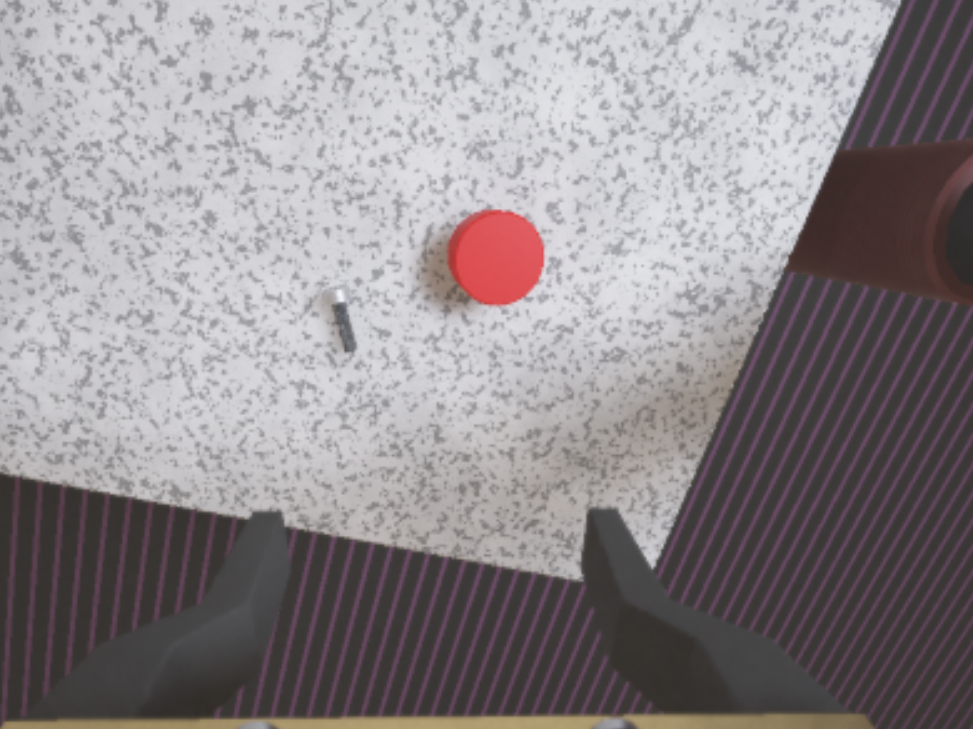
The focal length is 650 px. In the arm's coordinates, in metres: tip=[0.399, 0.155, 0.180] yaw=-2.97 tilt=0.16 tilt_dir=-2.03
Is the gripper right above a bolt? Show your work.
Bolt: at (340, 313)
Where the gripper would land: (388, 300)
Gap right in the image: about -0.026 m
Gap up in the image: about -0.004 m
Image right, in the arm's axes = (cos(yaw), sin(yaw)) = (cos(-2.97), sin(-2.97)) = (-0.985, -0.171)
Image up, in the arm's axes = (-sin(yaw), cos(yaw)) = (0.171, -0.985)
Move = gap right * image right + gap up * image up = -0.026 * (-0.985, -0.171) + (-0.004) * (0.171, -0.985) = (0.025, 0.008) m
New position = tip + move = (0.399, 0.155) + (0.025, 0.008) = (0.424, 0.163) m
Distance to move = sqrt(0.025^2 + 0.008^2) = 0.026 m
Lined up (within 0.02 m)? 0.026 >= 0.02, so no
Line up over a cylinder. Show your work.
Cylinder: at (495, 255)
Where the gripper would land: (388, 300)
Gap right in the image: about 0.053 m
Gap up in the image: about 0.026 m
Image right, in the arm's axes = (cos(yaw), sin(yaw)) = (cos(-2.97), sin(-2.97)) = (-0.985, -0.171)
Image up, in the arm's axes = (-sin(yaw), cos(yaw)) = (0.171, -0.985)
Move = gap right * image right + gap up * image up = 0.053 * (-0.985, -0.171) + 0.026 * (0.171, -0.985) = (-0.048, -0.035) m
New position = tip + move = (0.399, 0.155) + (-0.048, -0.035) = (0.351, 0.120) m
Distance to move = sqrt((-0.048)^2 + (-0.035)^2) = 0.059 m
Lined up to begin with (within 0.02 m)? 0.059 >= 0.02, so no
